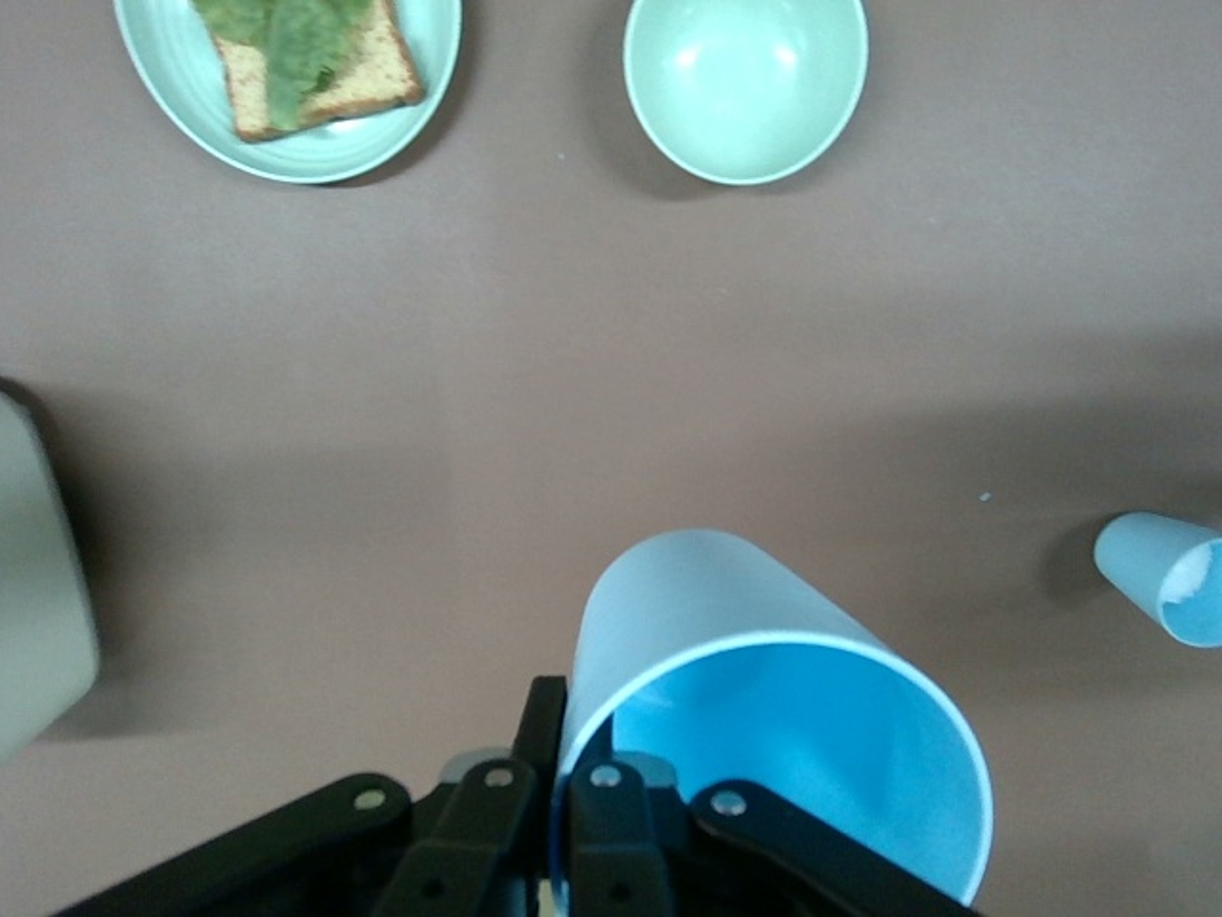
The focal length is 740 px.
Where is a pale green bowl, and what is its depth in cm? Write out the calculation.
Pixel: (745, 86)
Edges: (629, 92), (860, 92)
Size in the image = 860 - 629 = 231 px
Actual size ≈ 13.3 cm
Depth = focal length * actual size / size in the image = 740 * 13.3 / 231 = 42.6 cm
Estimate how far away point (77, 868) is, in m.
0.617
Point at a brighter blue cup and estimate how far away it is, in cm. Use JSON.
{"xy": [728, 669], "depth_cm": 21.2}
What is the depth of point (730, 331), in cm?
50.6
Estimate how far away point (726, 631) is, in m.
0.124
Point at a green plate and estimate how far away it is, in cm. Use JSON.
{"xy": [167, 39], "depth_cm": 43.9}
